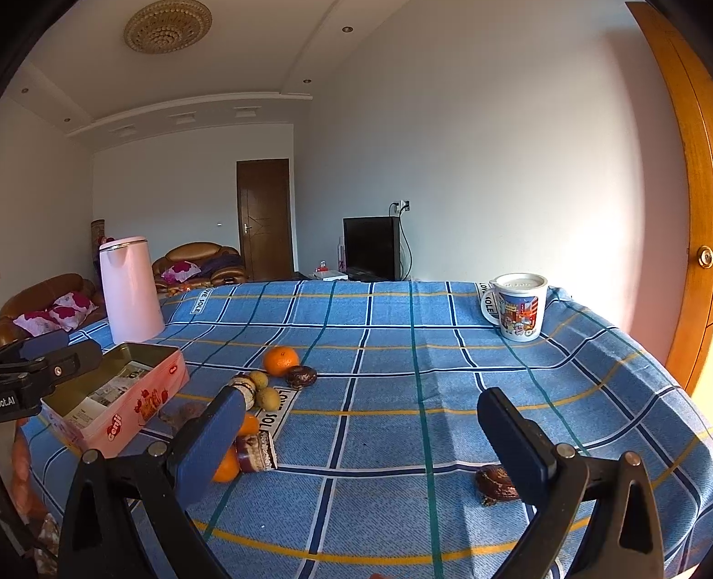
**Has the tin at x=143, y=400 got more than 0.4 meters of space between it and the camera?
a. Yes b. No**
b

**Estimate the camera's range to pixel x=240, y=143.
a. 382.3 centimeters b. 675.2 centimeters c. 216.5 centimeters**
a

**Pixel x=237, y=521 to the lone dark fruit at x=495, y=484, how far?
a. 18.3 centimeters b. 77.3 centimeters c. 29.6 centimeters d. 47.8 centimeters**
a

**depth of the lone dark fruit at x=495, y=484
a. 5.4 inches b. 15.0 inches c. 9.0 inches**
a

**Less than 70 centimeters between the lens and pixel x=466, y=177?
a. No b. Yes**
a

